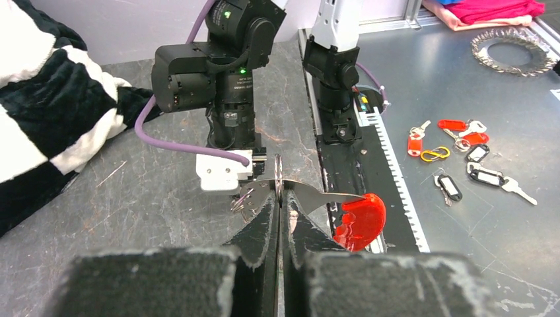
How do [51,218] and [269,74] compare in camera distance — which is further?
[269,74]

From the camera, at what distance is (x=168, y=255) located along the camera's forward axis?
0.112 ft

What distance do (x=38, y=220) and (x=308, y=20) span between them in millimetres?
735

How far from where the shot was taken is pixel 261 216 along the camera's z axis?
10.6 cm

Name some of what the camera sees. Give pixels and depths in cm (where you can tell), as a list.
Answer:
- keyring (278, 173)
- red key (359, 221): 17.3 cm

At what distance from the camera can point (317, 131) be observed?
0.552 meters

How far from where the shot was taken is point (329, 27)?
0.430 metres

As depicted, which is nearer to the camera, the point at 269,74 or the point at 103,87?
the point at 103,87

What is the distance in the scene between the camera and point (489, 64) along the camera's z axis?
60.6 centimetres

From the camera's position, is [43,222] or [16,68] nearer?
[16,68]

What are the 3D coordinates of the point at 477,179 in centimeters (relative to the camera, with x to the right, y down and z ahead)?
(30.8, 3.3, 45.0)

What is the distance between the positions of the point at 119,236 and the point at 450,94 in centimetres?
66.1

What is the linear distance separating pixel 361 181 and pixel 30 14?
64.5cm

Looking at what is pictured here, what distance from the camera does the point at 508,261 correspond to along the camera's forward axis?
378 millimetres

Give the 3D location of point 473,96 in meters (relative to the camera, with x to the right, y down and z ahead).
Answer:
(0.376, -0.126, 0.564)

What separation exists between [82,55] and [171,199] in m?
0.347

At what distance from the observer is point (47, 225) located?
0.481 metres

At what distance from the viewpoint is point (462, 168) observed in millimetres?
470
